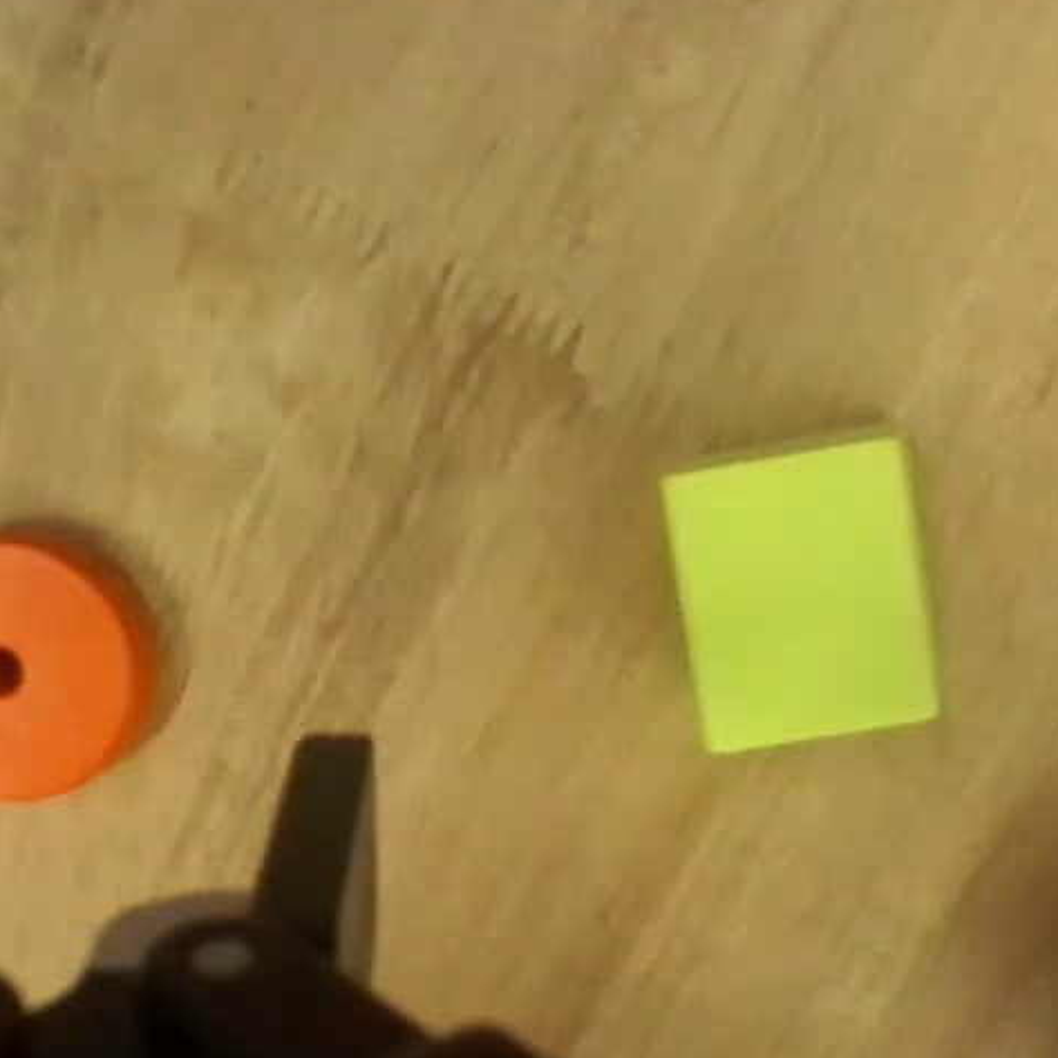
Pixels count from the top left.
1. How far away does the yellow cube at 804,593 sit from the point where this was shot?
(a) 42.0 cm
(b) 8.8 cm
(c) 19.2 cm
(c)
2. I need the width of the yellow cube at 804,593.
(a) 2.9 cm
(b) 1.4 cm
(a)
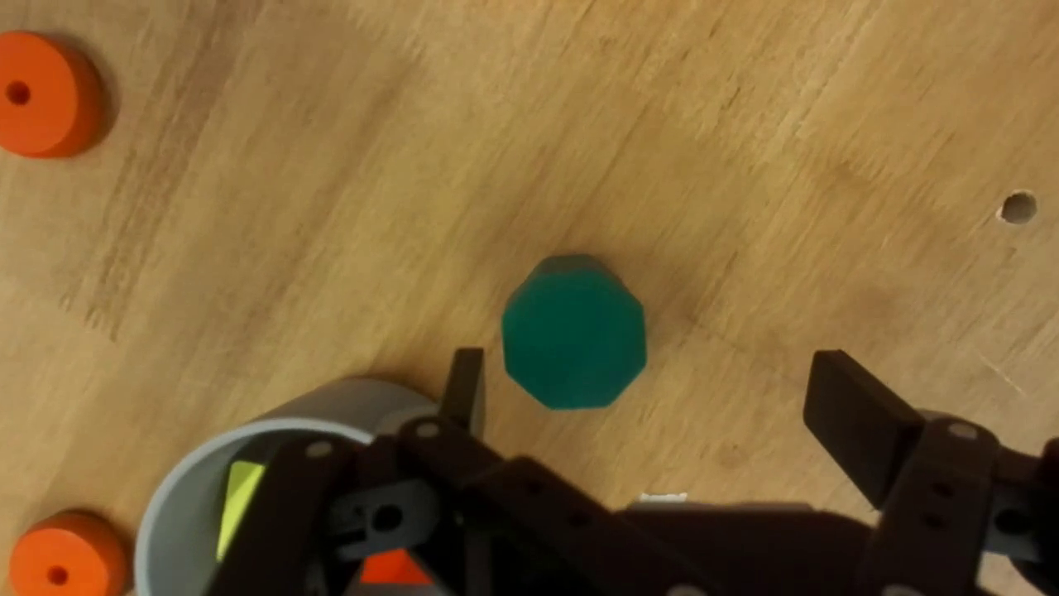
3. How far away does the pot at 347,401 sit from the point where this was shot?
(a) 33.4 cm
(b) 17.1 cm
(b)
4. I need the width of the green block at 573,339.
(a) 7.9 cm
(b) 3.9 cm
(c) 1.9 cm
(b)
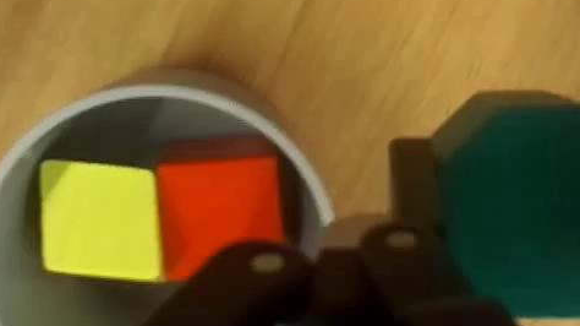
5. How far away does the red-orange cube at 220,205 sit from the point where this was shot?
(a) 23.7 cm
(b) 109.4 cm
(c) 50.9 cm
(a)
